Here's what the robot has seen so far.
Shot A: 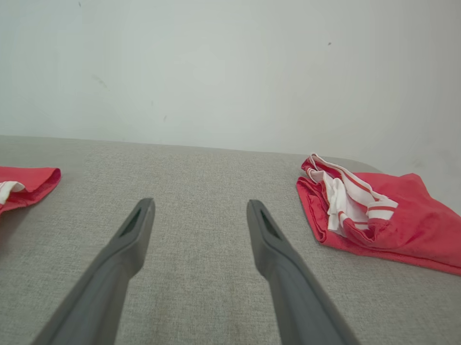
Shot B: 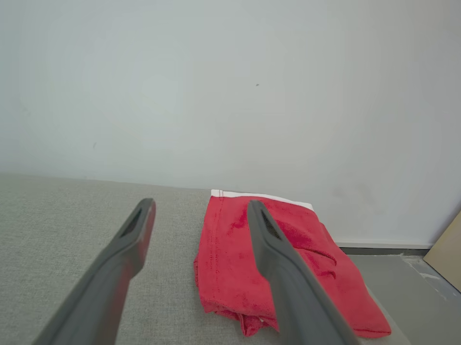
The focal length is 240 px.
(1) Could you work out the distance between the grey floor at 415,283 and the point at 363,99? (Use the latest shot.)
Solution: That's roughly 68.8 centimeters.
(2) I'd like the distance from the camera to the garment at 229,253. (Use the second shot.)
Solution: It's about 22.5 centimeters away.
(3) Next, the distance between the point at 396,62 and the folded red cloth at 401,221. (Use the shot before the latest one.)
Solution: They're about 47.9 centimeters apart.
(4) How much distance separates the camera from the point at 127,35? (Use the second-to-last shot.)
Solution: Its depth is about 49.4 centimeters.
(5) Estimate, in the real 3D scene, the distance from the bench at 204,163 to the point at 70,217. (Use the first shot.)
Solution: That's roughly 19.0 centimeters.
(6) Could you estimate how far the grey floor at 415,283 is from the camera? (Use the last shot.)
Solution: 86.7 centimeters from the camera.
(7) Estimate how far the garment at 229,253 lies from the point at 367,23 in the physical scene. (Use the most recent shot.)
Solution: Around 59.7 centimeters.
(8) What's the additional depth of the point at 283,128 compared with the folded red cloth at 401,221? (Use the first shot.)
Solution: My estimate is 37.6 centimeters.
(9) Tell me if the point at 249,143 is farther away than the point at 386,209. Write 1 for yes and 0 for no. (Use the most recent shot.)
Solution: 0
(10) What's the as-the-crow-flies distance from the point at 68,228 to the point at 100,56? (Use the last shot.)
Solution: About 36.7 centimeters, straight-line.
